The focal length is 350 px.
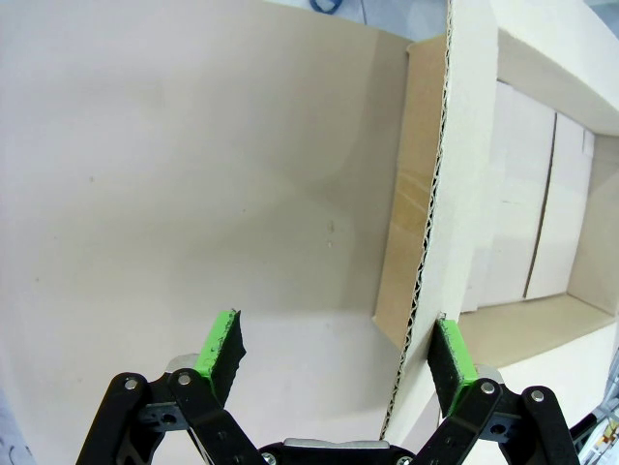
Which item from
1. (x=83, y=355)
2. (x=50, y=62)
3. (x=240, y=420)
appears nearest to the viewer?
(x=50, y=62)

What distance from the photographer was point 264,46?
23.4cm

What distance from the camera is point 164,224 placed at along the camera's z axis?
0.247 metres

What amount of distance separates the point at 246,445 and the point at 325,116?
239mm

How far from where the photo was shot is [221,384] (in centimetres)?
11.6

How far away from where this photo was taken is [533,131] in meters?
0.328

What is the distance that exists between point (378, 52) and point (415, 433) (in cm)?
43.8

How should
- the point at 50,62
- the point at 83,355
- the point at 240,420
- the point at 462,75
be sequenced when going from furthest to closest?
the point at 240,420
the point at 83,355
the point at 50,62
the point at 462,75

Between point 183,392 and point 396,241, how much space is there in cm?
23.5

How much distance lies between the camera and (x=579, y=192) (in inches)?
15.08

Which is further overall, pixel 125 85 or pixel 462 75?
pixel 125 85

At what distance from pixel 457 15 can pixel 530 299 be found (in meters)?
0.394

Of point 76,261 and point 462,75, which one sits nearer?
point 462,75

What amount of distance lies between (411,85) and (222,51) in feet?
0.510

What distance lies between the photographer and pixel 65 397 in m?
0.252

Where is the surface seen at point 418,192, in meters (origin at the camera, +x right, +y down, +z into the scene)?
(0.085, -0.036, 0.266)

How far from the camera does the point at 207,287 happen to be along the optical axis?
10.62 inches

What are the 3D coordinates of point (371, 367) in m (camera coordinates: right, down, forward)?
(0.064, 0.134, 0.342)

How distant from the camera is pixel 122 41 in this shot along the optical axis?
20.1 centimetres

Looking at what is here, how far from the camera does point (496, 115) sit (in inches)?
11.73

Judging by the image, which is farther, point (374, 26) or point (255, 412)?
point (255, 412)

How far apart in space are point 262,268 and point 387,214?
11.7 centimetres

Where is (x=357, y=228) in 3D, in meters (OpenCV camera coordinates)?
(0.040, -0.008, 0.295)
